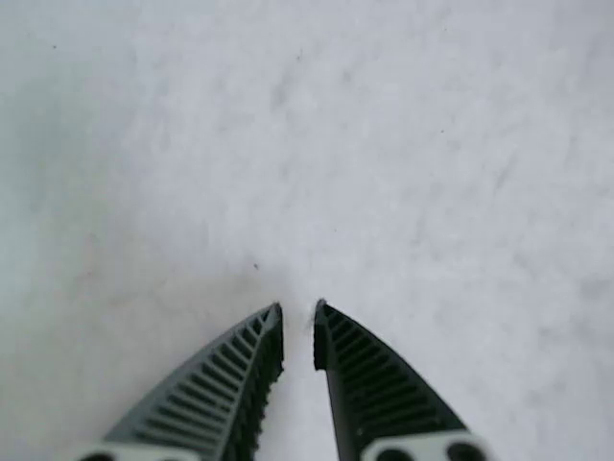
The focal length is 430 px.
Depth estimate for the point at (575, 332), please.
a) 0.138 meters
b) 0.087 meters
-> a
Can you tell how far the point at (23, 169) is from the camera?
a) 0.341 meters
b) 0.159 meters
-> b
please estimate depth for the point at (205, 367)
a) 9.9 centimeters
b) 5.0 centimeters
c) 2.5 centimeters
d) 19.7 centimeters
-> a
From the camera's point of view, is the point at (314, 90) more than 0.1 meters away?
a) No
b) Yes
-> b
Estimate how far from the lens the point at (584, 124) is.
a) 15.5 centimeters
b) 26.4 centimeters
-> a
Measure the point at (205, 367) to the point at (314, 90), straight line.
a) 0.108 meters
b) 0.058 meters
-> a
